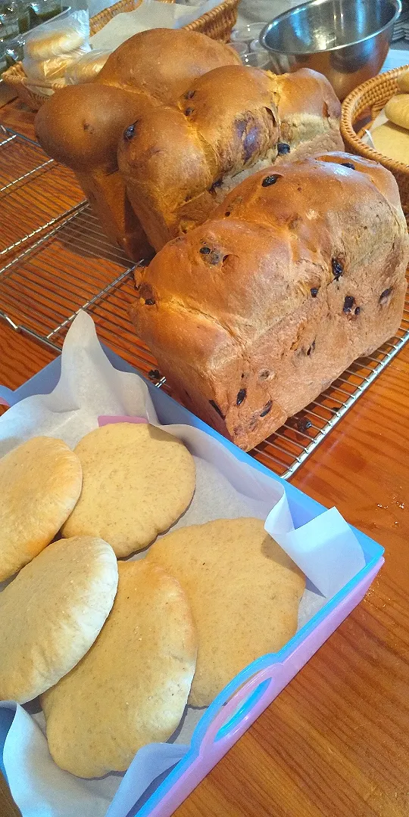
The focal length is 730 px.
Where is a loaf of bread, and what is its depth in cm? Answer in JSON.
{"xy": [114, 109], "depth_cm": 62.4}
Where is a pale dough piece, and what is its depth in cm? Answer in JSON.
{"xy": [126, 678], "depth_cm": 41.5}
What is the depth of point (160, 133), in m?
0.564
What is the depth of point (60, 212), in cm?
79.9
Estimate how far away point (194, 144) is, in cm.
56.7
